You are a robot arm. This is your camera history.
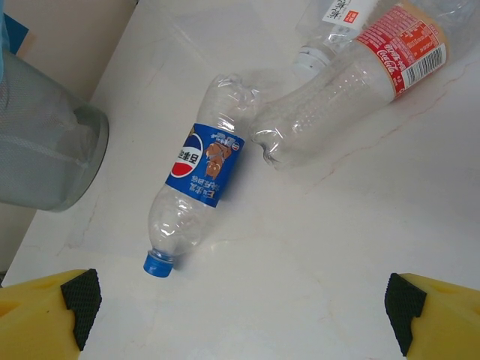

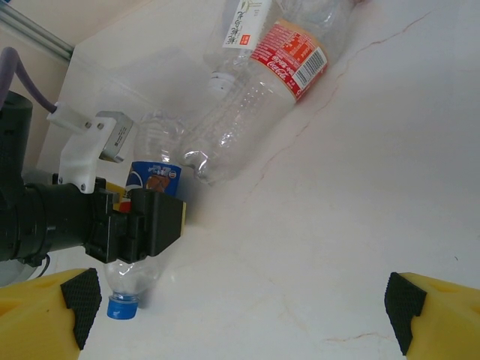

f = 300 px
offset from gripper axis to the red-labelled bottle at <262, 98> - 0.018 metres right; 0.020 metres up.
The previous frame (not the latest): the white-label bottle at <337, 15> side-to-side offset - 0.086 metres right.
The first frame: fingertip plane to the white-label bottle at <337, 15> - 0.236 metres.
